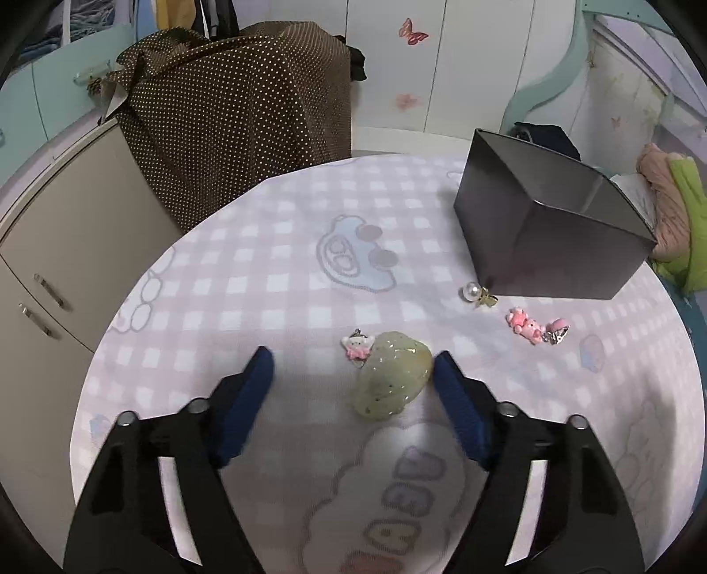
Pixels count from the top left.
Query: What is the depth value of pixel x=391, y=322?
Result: 5.4 inches.
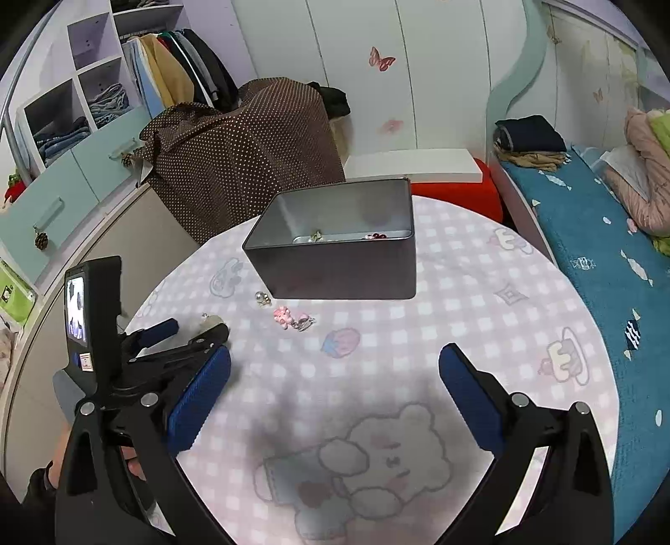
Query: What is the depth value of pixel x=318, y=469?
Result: 5.4 inches.
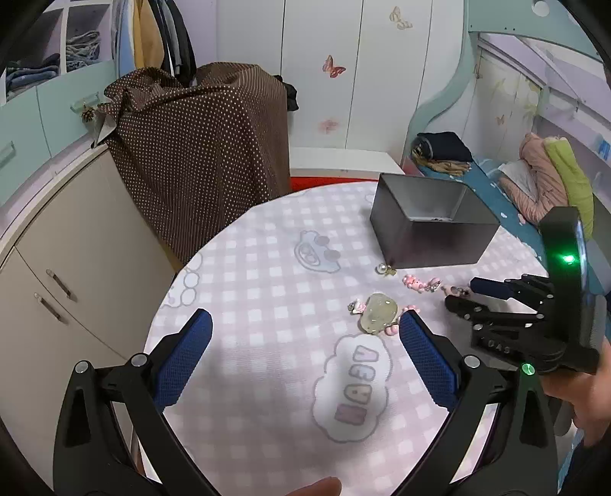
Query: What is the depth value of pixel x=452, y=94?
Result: 38.6 inches.
